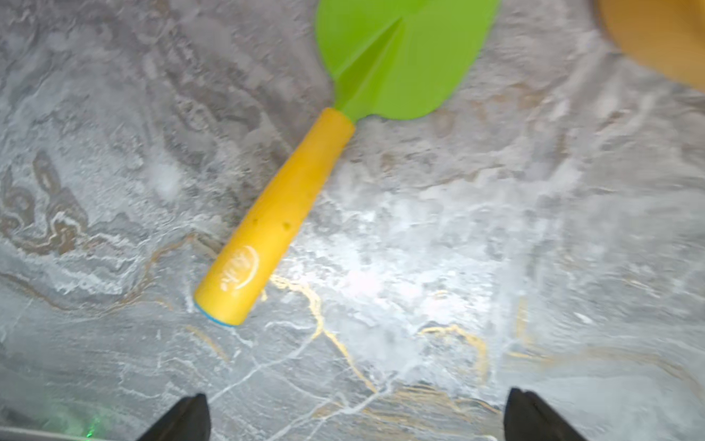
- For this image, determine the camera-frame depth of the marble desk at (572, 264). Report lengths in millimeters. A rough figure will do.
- roughly 197 millimeters
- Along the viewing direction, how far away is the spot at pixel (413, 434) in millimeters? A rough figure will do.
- roughly 221 millimeters
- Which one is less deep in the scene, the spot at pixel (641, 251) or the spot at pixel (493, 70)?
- the spot at pixel (493, 70)
